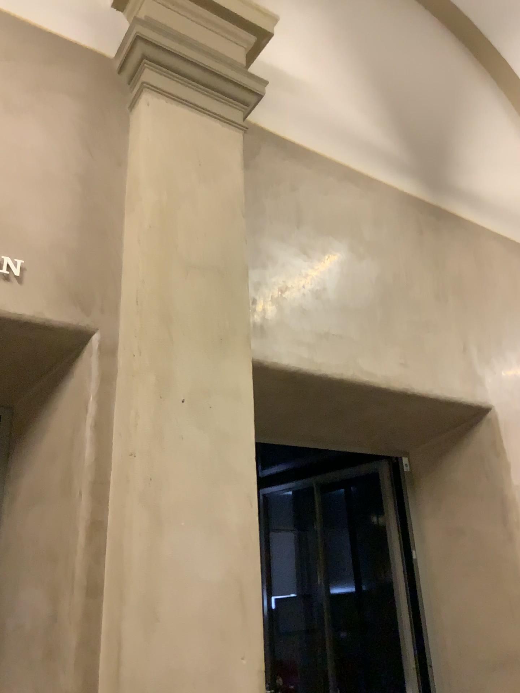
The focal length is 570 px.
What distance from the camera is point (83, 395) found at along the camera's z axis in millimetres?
2273

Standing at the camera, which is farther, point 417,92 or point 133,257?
point 417,92

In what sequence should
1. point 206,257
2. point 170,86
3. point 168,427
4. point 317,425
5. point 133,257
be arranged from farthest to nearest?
point 317,425 → point 170,86 → point 206,257 → point 133,257 → point 168,427

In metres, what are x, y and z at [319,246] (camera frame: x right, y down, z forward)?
(0.35, -0.53, 3.29)

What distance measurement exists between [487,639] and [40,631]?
2.53 metres

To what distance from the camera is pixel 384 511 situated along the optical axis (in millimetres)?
3816

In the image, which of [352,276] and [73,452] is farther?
[352,276]

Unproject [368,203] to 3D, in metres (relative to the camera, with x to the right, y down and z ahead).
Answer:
(0.71, -0.88, 3.71)

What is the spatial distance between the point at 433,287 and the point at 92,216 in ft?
7.44

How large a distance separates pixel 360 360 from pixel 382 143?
178 centimetres

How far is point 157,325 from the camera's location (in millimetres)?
2250

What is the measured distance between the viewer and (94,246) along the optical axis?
2.47m

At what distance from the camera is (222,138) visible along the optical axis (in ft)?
9.43

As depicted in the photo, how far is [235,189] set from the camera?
2787mm

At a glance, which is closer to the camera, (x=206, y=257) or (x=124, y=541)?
(x=124, y=541)

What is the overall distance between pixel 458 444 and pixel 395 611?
44.2 inches

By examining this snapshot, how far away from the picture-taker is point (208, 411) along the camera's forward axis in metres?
2.28

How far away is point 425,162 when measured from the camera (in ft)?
14.2

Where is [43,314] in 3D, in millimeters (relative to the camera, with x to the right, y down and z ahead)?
(-831, -97, 2215)

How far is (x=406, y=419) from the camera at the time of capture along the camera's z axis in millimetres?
3459

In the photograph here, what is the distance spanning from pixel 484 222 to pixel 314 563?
9.99 ft

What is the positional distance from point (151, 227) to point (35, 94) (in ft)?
2.74

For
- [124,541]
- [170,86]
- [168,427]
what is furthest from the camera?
[170,86]
